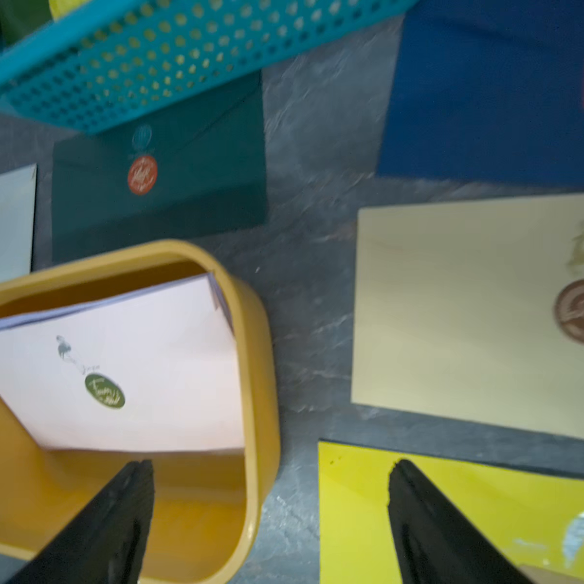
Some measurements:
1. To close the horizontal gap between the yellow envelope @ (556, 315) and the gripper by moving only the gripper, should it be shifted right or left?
right
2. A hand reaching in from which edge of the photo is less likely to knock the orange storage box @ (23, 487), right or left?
right
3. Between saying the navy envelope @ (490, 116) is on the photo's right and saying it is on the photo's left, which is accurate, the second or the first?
the first
